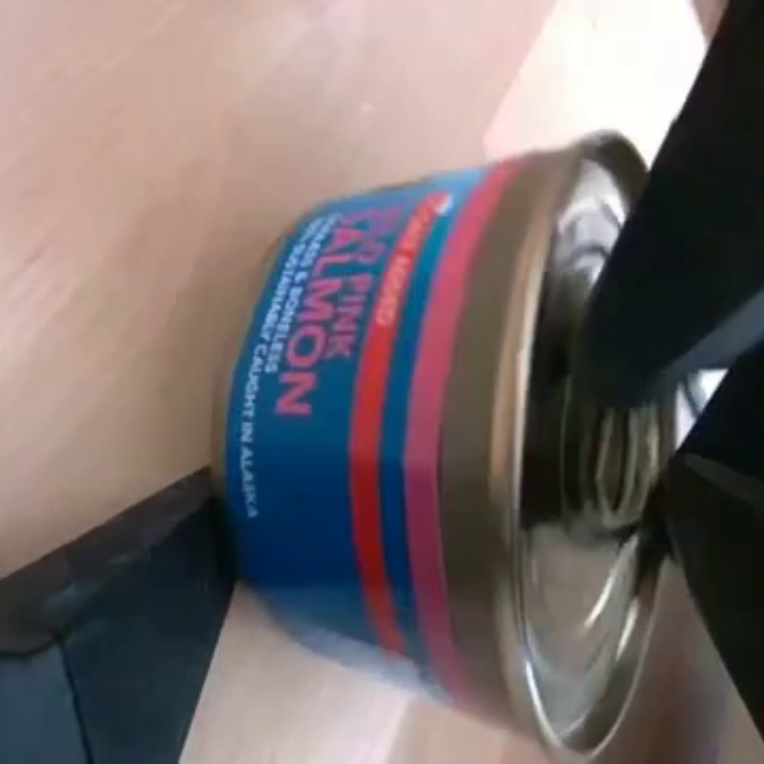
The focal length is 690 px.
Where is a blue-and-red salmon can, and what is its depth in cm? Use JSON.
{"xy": [391, 427], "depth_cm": 7.8}
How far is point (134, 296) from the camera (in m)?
0.091
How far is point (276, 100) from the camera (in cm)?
11.0
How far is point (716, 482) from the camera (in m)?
0.091
